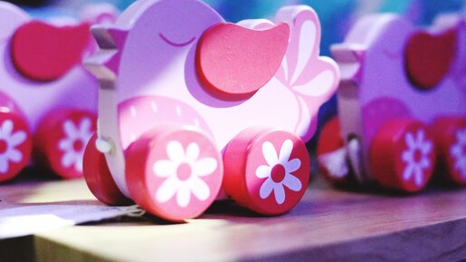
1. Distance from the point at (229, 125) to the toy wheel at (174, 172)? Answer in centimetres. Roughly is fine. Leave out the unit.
5
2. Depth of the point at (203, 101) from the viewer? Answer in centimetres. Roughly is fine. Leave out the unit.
49
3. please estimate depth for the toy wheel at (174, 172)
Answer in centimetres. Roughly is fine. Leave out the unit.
46
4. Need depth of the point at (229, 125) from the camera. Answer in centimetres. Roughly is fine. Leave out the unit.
50
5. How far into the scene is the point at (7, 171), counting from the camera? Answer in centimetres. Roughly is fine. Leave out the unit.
57
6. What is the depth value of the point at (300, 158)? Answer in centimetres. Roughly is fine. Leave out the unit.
50
